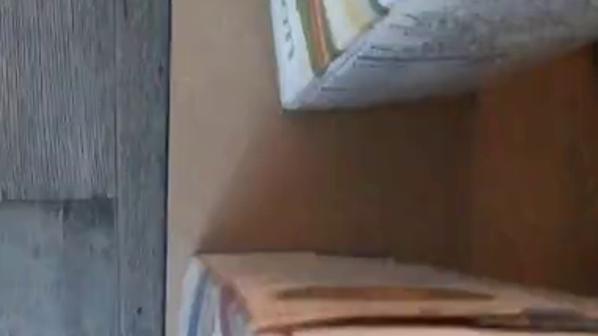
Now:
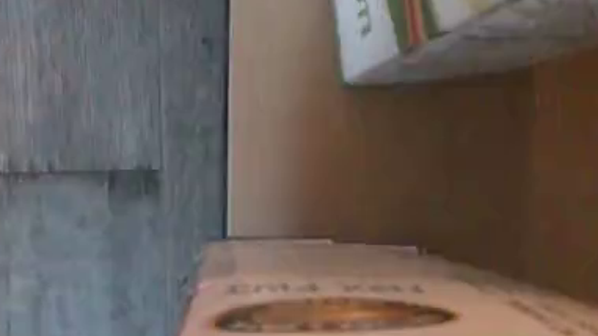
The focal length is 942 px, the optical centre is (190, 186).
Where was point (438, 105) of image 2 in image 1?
[379, 134]
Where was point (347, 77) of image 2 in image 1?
[284, 101]
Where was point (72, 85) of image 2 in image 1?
[28, 114]
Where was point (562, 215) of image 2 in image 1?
[506, 246]
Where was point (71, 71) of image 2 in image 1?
[27, 100]
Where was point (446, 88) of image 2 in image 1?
[387, 116]
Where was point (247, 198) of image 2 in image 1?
[186, 226]
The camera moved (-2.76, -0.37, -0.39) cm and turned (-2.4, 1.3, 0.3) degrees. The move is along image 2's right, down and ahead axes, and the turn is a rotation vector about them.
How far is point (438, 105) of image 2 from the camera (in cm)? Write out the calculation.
Same point in image 1: (379, 134)
Lens distortion: small
Without the rotation = (379, 134) rotated by (2.4, -1.3, -0.3) degrees = (357, 94)
Disparity in x = 357 − 438 = -81 px
Pixels from centre = 357 − 190 = 167 px
Depth = (focal length × move right − pixels from centre × move ahead) ÷ disparity = (942 × (-2.76) − 167 × (-0.39)) ÷ (-81) = (-2599.92 − (-65.13)) ÷ (-81) = -2534.79 ÷ (-81) = 31.3 cm
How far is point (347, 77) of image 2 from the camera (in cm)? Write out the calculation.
Same point in image 1: (284, 101)
Lens distortion: small
Without the rotation = (284, 101) rotated by (2.4, -1.3, -0.3) degrees = (262, 61)
Disparity in x = 262 − 347 = -85 px
Pixels from centre = 262 − 190 = 72 px
Depth = (focal length × move right − pixels from centre × move ahead) ÷ disparity = (942 × (-2.76) − 72 × (-0.39)) ÷ (-85) = (-2599.92 − (-28.08)) ÷ (-85) = -2571.84 ÷ (-85) = 30.3 cm
